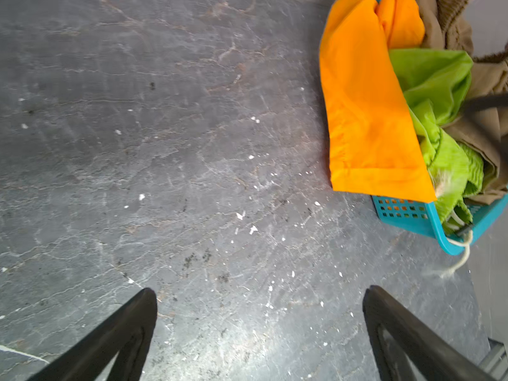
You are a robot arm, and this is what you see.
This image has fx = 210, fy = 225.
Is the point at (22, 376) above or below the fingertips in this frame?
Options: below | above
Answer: below
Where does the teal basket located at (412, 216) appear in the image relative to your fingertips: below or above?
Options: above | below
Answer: above
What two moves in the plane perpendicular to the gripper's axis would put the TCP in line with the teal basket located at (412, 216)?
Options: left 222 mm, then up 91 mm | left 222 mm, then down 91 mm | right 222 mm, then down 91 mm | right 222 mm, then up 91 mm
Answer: right 222 mm, then down 91 mm
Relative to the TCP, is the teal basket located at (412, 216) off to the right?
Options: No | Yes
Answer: Yes
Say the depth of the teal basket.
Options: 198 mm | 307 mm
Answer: 307 mm
